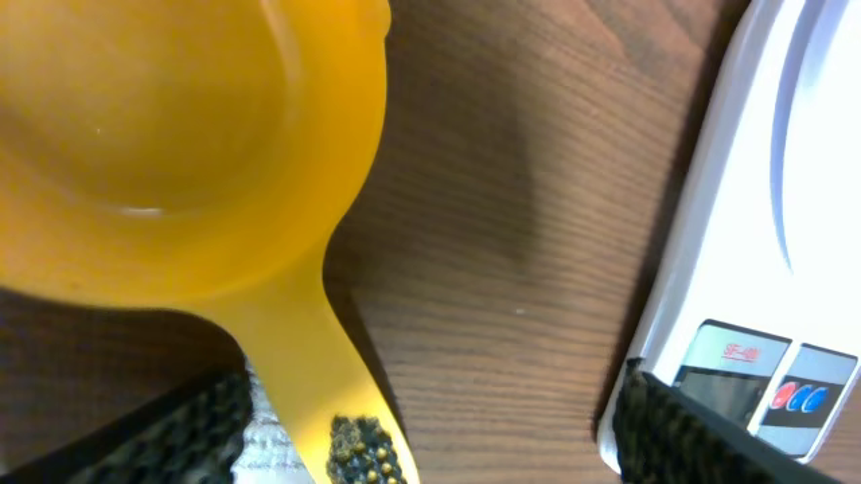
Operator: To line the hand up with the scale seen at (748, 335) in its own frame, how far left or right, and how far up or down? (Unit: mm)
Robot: Right: 114 mm, then down: 26 mm
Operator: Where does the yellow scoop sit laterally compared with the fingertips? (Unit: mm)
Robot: Left: 46 mm
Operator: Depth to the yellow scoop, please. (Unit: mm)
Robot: Roughly 85 mm
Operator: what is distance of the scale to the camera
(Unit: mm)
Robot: Roughly 156 mm
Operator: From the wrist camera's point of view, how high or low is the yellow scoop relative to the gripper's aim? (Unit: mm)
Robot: Up: 58 mm
